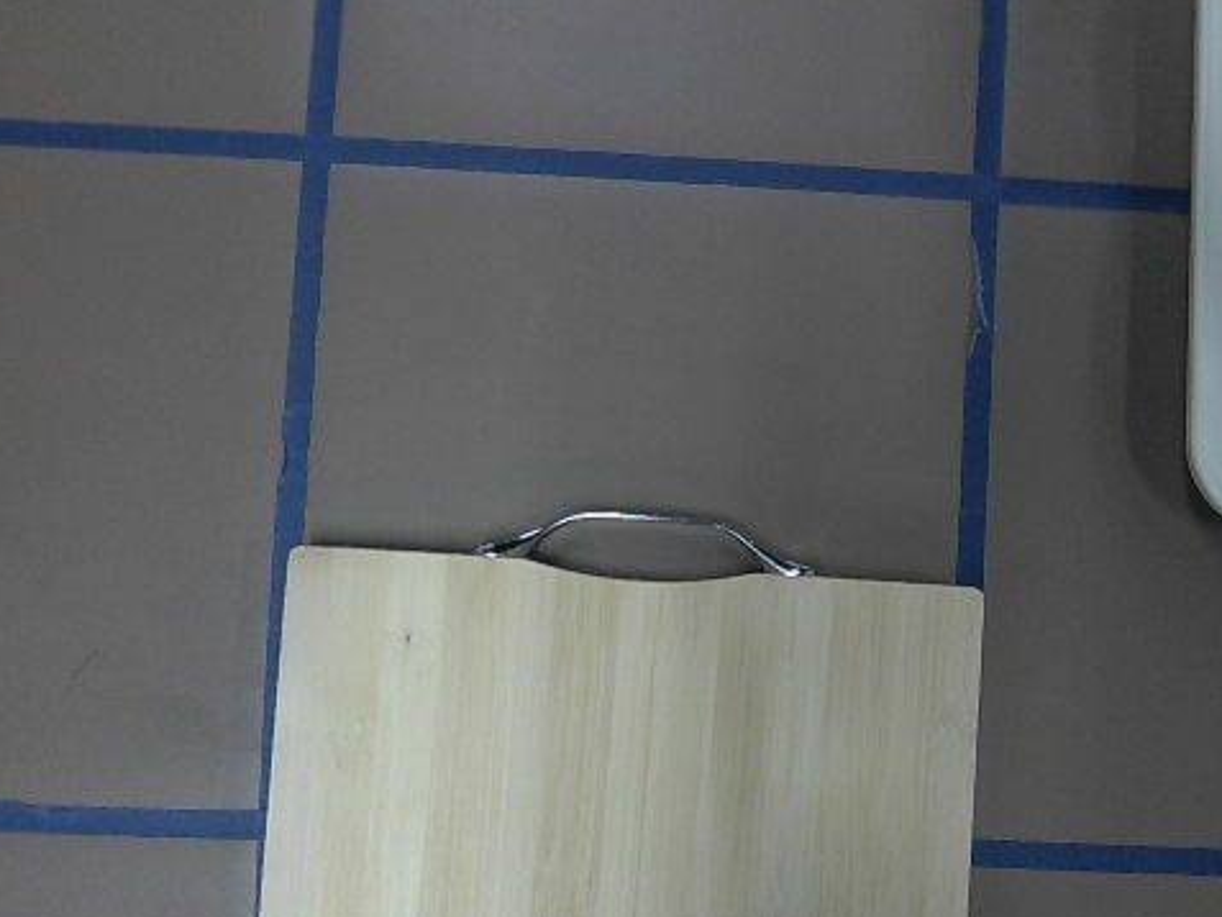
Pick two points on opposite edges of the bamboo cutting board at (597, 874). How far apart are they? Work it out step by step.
Real span ≈ 24.0 cm
Endpoints: (267, 854), (965, 898)
Span in the image = √((965 - 267)² + (898 - 854)²) = 699 px
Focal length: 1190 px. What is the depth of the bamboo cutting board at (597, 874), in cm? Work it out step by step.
Depth = focal length × real span / span in the image = 1190 × 24.0 / 699 = 40.9 cm
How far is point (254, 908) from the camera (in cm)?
41.9
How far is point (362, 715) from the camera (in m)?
0.408
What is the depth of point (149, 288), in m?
0.425
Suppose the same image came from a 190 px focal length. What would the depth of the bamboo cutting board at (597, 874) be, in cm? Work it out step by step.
Depth = focal length × real span / span in the image = 190 × 24.0 / 699 = 6.5 cm
